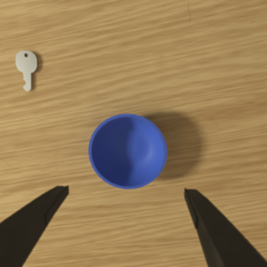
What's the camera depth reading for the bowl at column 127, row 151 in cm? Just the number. 26.1
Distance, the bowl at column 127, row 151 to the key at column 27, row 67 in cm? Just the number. 14.1
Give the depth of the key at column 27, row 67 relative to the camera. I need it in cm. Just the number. 24.9
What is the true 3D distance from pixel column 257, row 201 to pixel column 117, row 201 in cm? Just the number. 16.8
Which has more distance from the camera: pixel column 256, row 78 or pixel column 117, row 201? pixel column 117, row 201
